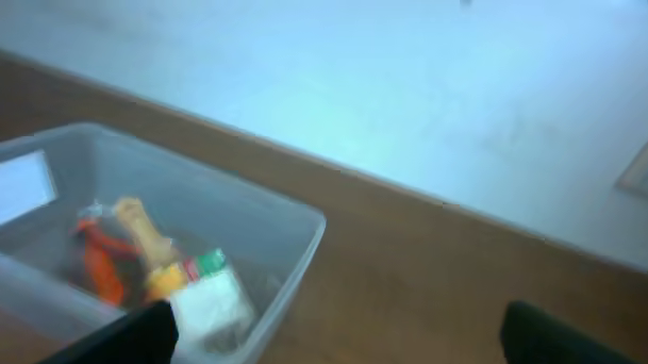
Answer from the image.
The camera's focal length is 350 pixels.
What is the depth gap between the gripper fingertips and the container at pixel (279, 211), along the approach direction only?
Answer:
25.1 centimetres
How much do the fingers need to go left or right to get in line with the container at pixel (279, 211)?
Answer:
Left: 6.3 centimetres
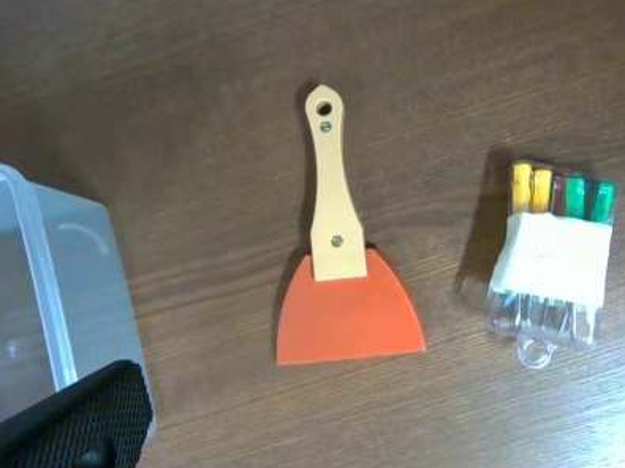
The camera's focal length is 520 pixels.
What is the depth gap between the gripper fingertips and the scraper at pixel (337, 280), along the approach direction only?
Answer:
21.0 centimetres
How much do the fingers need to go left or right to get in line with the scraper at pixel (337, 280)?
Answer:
Left: 3.4 centimetres
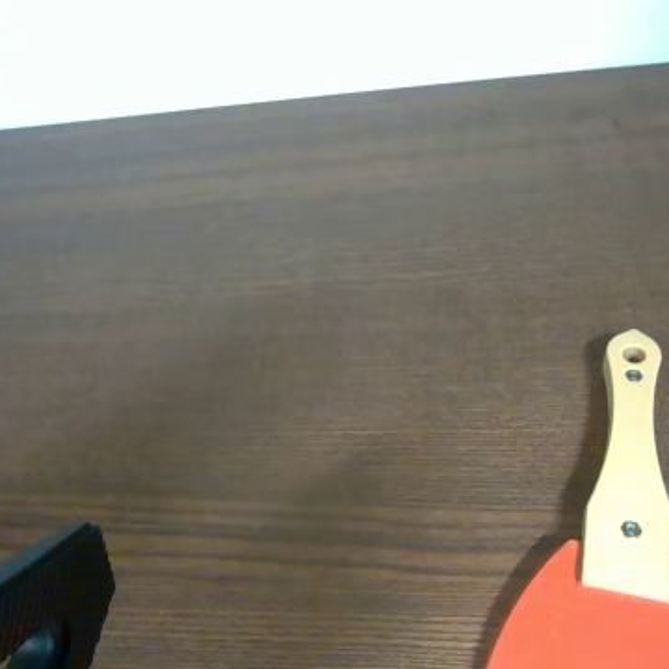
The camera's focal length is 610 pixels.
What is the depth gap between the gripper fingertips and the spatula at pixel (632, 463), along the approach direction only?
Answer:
13.5 centimetres
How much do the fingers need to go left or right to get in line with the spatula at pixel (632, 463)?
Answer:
Right: 10.0 centimetres
